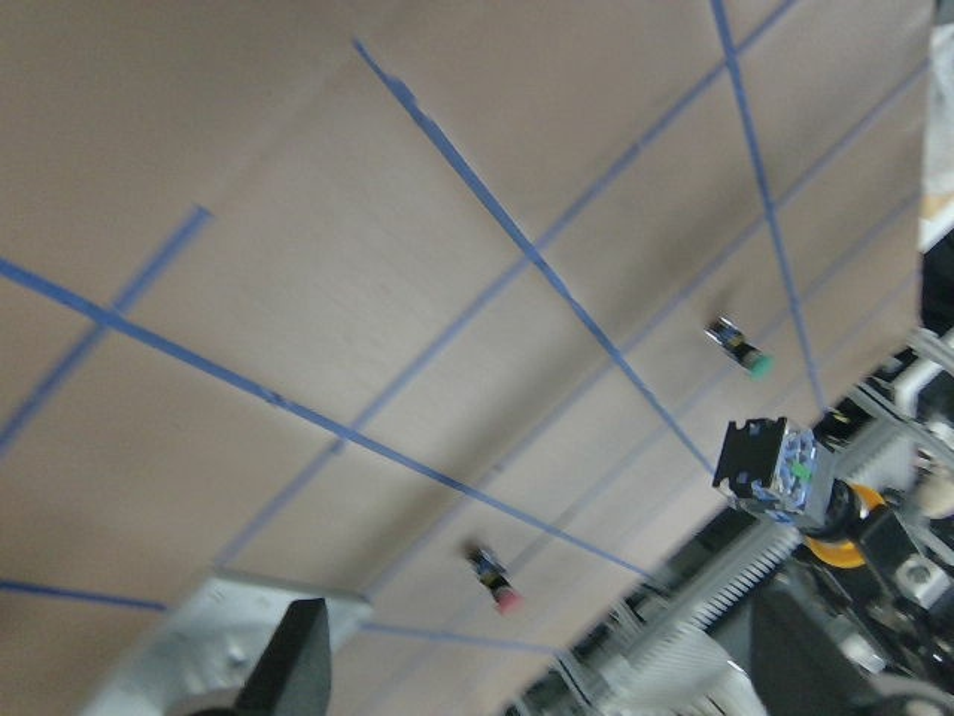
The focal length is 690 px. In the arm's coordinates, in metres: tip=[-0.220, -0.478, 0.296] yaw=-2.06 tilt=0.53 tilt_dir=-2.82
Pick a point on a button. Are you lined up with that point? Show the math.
Button: at (834, 533)
Going straight down, the gripper lands at: (297, 242)
Gap right in the image ≈ 0.303 m
Gap up in the image ≈ -0.200 m
Image right, in the arm's axes = (cos(yaw), sin(yaw)) = (cos(-2.06), sin(-2.06)) = (-0.470, -0.883)
Image up, in the arm's axes = (-sin(yaw), cos(yaw)) = (0.883, -0.470)
Move = gap right × image right + gap up × image up = 0.303 × (-0.470, -0.883) + (-0.200) × (0.883, -0.470) = (-0.319, -0.174) m
New position = tip + move = (-0.220, -0.478) + (-0.319, -0.174) = (-0.539, -0.652) m
Length of the move = √((-0.319)² + (-0.174)²) = 0.363 m
Lined up (within 0.02 m)? 0.363 ≥ 0.02, so no
